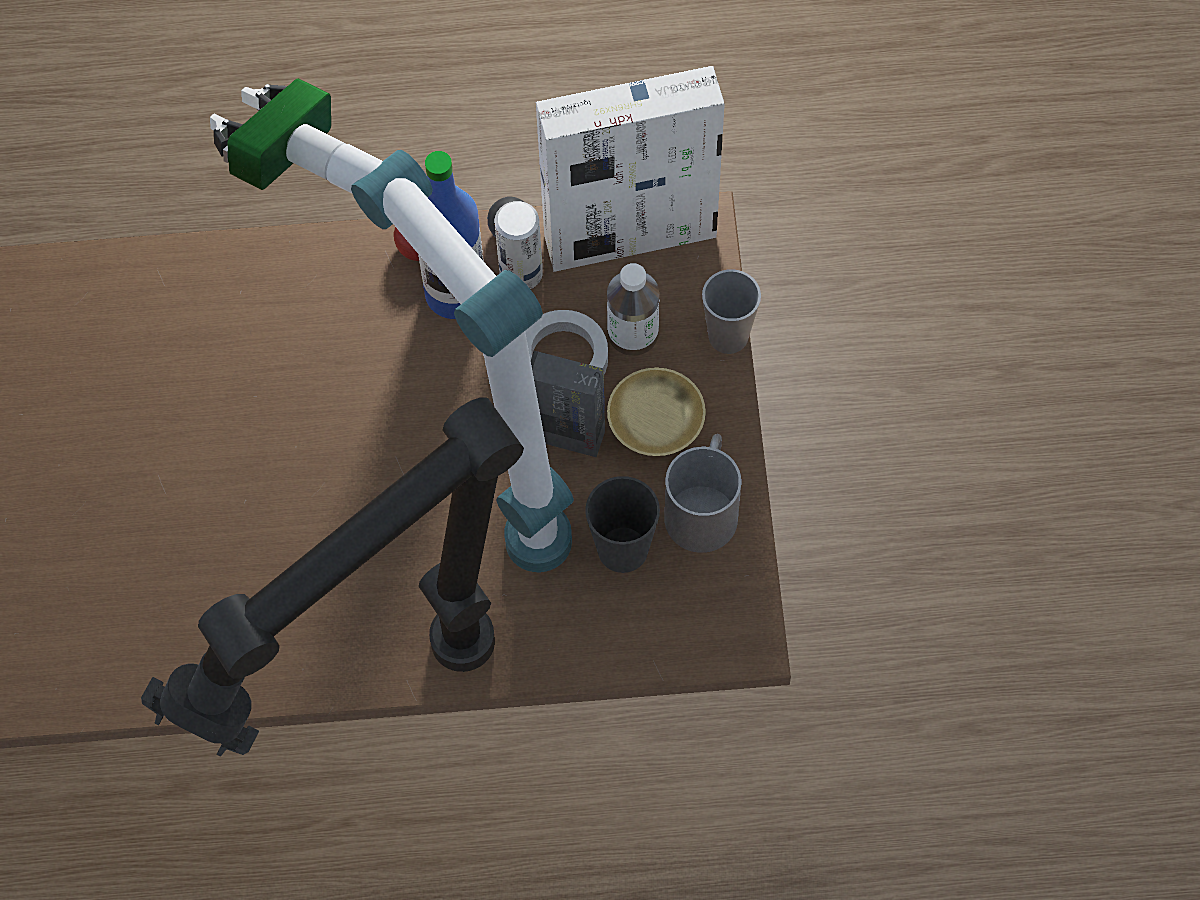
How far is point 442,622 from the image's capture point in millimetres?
2762

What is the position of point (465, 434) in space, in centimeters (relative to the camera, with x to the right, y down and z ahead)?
(-13.1, -1.5, 241.6)

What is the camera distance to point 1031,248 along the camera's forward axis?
387.5 centimetres

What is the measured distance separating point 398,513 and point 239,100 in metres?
1.76

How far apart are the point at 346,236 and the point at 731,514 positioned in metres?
0.63

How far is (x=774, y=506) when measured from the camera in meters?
3.69

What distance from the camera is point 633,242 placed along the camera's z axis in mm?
3044

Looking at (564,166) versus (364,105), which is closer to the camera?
(564,166)

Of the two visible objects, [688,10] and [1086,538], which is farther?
[688,10]

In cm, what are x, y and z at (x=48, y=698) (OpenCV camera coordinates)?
(-63.0, 28.4, 283.5)

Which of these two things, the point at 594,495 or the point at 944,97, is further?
the point at 944,97

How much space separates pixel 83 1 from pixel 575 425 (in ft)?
5.32

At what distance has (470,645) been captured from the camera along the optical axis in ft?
9.23

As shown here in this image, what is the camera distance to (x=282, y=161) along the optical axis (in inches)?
106.00

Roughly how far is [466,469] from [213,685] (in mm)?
332

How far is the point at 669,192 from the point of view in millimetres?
2956

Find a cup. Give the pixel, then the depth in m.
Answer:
[730, 309], 3.010 m

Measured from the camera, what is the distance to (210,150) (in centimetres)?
397.0

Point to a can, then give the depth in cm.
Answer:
(519, 242), 294.0 cm
